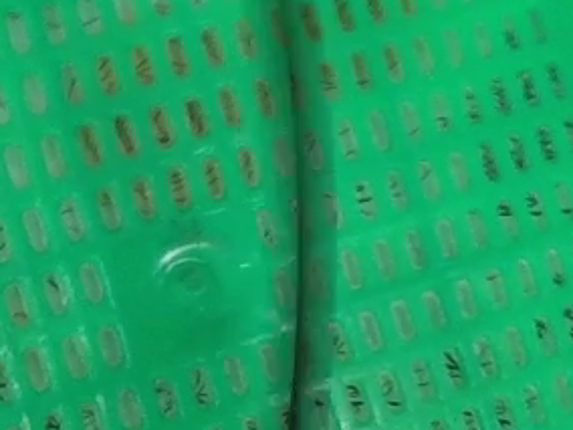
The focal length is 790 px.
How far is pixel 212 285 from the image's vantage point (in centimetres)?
14.4

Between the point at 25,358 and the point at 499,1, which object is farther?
the point at 499,1

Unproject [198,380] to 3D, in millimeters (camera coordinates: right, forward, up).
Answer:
(-16, 142, -30)

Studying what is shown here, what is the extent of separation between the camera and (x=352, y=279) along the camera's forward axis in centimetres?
14.8

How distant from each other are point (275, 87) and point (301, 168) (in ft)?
0.05

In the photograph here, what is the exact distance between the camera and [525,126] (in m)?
0.16

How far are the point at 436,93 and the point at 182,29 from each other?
0.05 m

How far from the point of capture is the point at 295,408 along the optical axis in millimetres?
145

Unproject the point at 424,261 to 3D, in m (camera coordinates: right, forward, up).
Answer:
(0.026, 0.151, -0.009)

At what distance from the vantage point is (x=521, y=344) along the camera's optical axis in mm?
154

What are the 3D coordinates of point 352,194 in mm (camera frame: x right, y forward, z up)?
(12, 150, 4)

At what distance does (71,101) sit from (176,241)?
3.2cm

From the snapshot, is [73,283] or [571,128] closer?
[73,283]

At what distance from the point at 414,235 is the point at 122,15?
6.9cm

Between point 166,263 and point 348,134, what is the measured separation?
0.04 m

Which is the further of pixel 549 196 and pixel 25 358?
pixel 549 196

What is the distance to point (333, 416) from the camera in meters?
0.15

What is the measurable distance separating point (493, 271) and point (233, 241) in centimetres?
5.1

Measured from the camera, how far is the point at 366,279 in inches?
5.87

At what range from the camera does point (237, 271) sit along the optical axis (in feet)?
0.47

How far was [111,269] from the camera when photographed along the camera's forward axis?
14.0 centimetres
